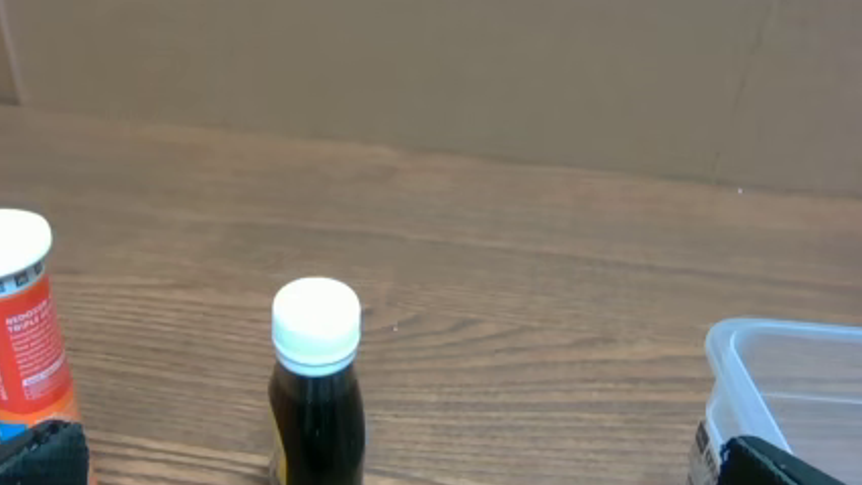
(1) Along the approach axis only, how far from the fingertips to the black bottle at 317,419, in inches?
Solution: 3.9
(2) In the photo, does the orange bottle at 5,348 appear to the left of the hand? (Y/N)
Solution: Y
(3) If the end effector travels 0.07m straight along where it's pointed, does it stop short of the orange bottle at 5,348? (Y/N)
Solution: Y
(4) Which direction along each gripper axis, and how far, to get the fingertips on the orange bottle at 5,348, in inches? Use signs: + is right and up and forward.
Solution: [-4.8, -2.0, 3.7]
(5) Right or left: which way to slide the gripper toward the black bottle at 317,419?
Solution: left
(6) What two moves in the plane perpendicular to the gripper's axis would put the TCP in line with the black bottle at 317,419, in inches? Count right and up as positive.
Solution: [-1.1, -3.3]
